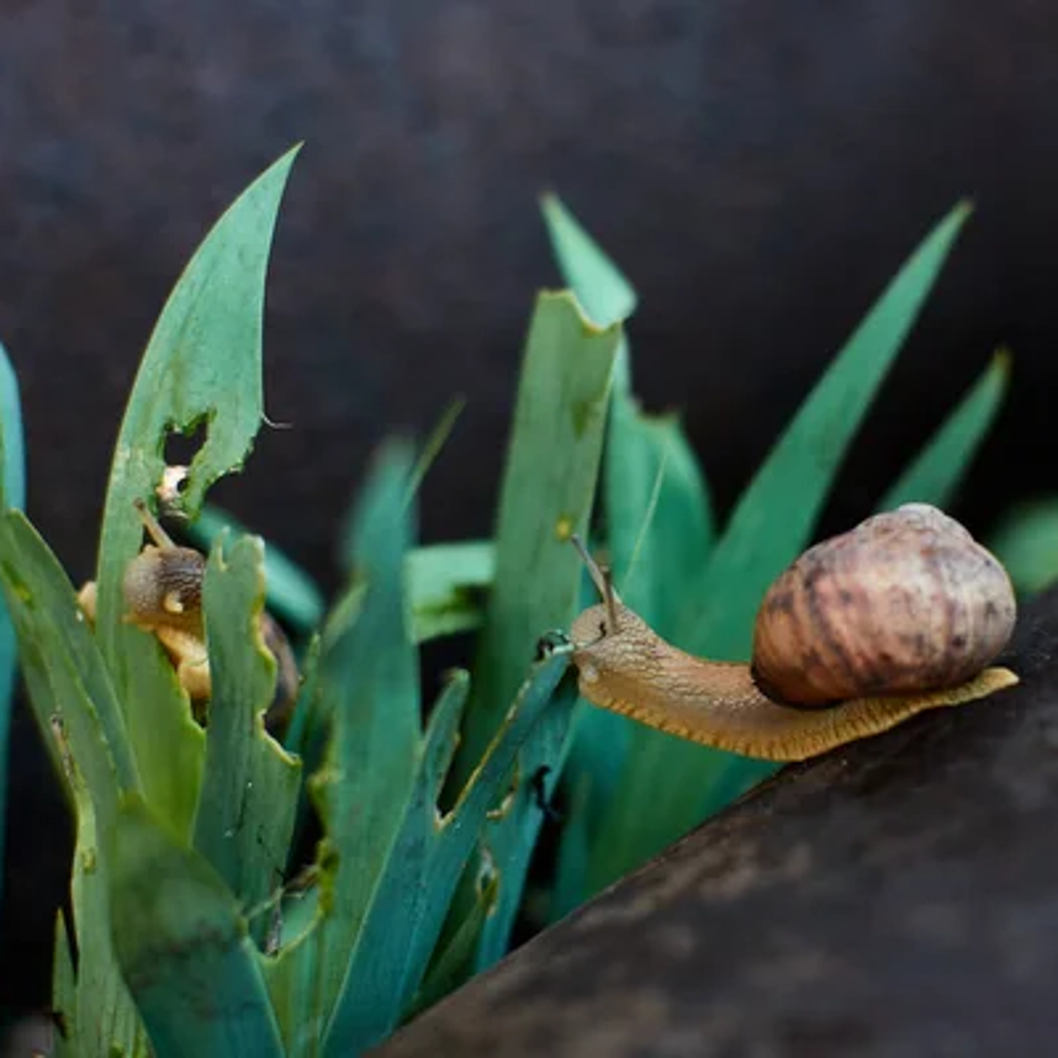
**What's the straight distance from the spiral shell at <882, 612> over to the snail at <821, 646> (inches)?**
About 0.4 inches

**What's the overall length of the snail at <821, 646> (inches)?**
About 2.1 inches

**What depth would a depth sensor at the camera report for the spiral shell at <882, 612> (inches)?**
About 10.9 inches

